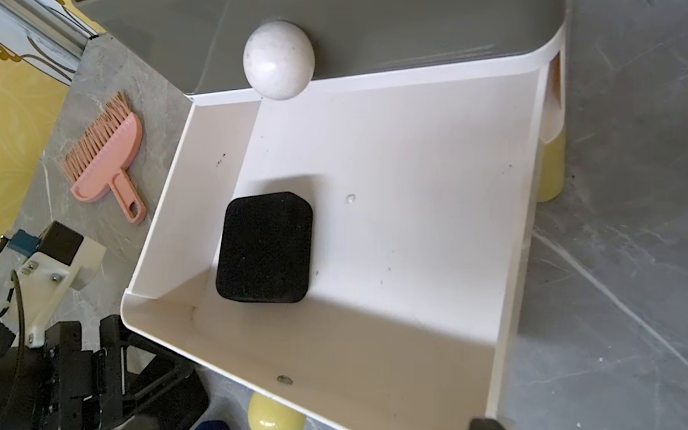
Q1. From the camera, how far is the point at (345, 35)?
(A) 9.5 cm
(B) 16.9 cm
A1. B

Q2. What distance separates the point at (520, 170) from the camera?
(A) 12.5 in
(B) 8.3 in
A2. B

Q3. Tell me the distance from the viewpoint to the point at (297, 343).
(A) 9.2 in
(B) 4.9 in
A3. A

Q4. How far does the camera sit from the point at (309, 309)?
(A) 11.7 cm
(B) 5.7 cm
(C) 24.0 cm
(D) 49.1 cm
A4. C

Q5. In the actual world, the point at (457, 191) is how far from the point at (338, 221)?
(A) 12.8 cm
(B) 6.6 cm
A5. B

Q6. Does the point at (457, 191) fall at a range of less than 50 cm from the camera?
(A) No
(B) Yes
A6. B

